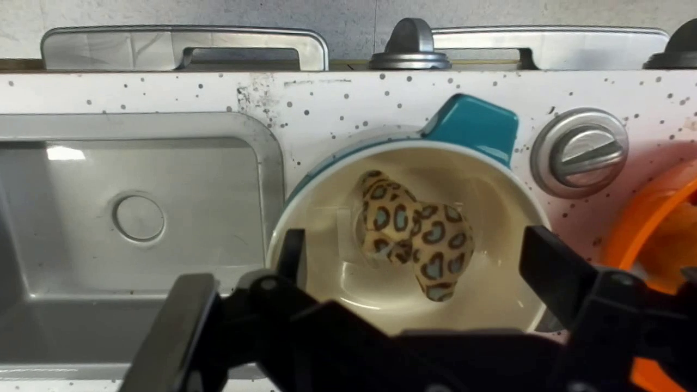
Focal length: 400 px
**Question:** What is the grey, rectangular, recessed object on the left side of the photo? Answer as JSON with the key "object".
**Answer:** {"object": "sink"}

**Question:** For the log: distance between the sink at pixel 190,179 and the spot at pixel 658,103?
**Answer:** 307 mm.

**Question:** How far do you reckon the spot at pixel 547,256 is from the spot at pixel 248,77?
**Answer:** 171 mm.

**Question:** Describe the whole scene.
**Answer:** The camera looks down on a white speckled counter that seems to belong to a toy kitchen, with a grey basin on the left and silver knobs near the back. In the middle is a cream-lined container with a spotted, animal-print item inside, and something orange is at the right edge. Black gripper parts cover much of the bottom of the view.

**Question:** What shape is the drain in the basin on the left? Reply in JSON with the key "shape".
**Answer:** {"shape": "round"}

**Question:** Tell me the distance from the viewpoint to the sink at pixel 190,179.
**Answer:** 308 mm.

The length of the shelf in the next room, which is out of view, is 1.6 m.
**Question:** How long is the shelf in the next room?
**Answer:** The shelf in the next room is 1.6 m long.

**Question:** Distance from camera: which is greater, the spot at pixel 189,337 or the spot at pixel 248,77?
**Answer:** The spot at pixel 248,77.

